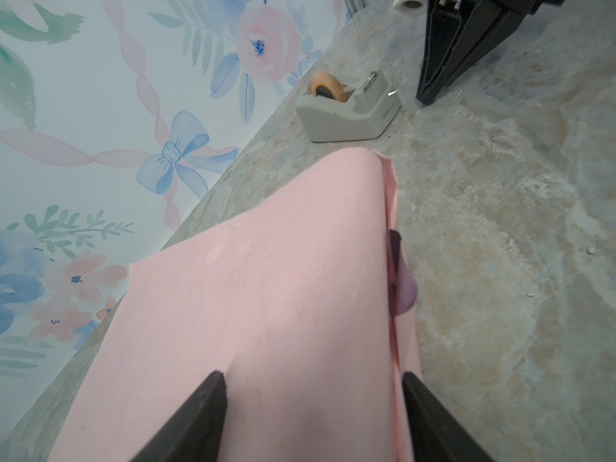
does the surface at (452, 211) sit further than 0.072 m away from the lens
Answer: Yes
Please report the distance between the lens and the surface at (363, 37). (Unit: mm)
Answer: Its depth is about 462 mm.
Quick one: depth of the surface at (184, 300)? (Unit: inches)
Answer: Approximately 6.2 in.
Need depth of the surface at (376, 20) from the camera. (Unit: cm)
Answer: It's about 47.0 cm away.
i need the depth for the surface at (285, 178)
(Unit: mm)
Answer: Looks like 338 mm.
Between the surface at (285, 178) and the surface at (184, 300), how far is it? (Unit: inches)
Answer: I'd say 8.4 in.
